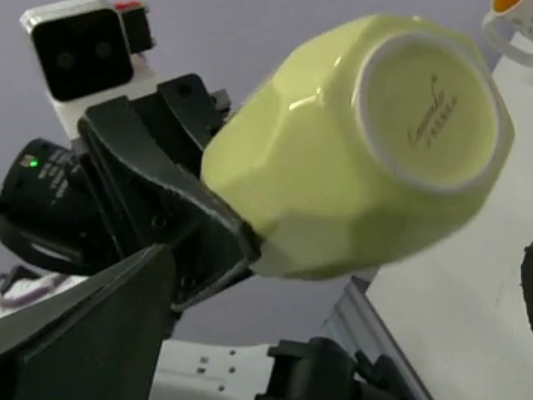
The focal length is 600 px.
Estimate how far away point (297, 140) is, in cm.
16.0
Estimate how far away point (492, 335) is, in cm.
55.1
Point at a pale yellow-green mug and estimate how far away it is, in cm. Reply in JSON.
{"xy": [373, 143], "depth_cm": 14.8}
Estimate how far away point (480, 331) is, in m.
0.568
